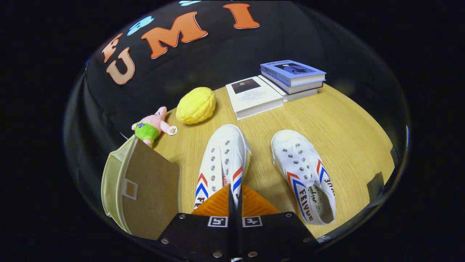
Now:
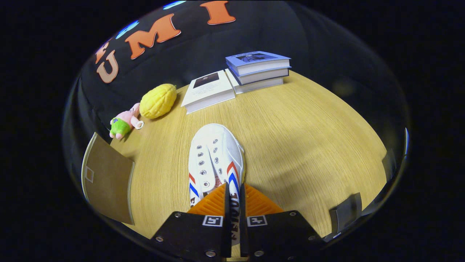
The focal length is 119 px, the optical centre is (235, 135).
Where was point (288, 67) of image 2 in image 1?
[323, 80]
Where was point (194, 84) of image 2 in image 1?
[233, 89]
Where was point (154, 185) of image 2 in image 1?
hidden
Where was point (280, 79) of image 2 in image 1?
[315, 90]
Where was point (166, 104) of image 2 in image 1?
[210, 109]
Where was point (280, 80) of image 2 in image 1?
[315, 90]
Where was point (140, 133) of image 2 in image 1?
[177, 139]
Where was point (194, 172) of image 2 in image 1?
[294, 170]
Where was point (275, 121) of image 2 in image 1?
[325, 127]
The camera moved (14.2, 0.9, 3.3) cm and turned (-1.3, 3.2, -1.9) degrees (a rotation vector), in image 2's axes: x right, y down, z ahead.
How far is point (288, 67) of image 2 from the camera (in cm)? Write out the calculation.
Same point in image 1: (323, 80)
Lens distortion: too large to triangulate
Depth by eye ≈ 26.7 cm
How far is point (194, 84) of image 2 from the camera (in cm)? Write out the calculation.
Same point in image 1: (233, 89)
Lens distortion: too large to triangulate
Depth by eye ≈ 44.0 cm
